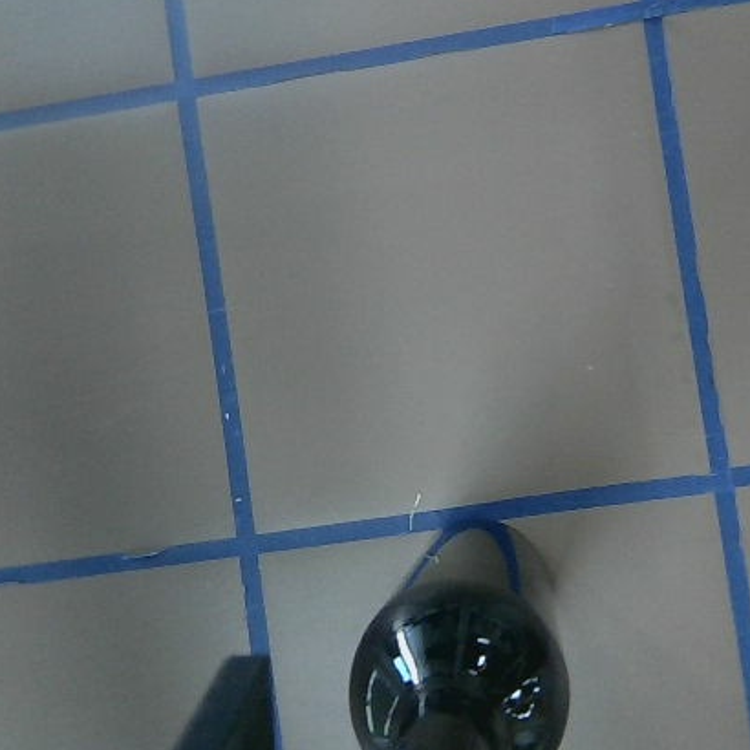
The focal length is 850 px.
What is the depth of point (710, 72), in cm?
42.5
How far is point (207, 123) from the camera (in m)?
0.443
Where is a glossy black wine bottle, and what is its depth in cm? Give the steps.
Pixel: (460, 674)
Opposite edges: (355, 658), (562, 658)
Size in the image = 562 - 355 = 207 px
Actual size ≈ 6.6 cm
Distance from the camera = focal length · actual size / size in the image = 850 · 6.6 / 207 = 27.1 cm
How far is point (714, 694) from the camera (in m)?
0.413
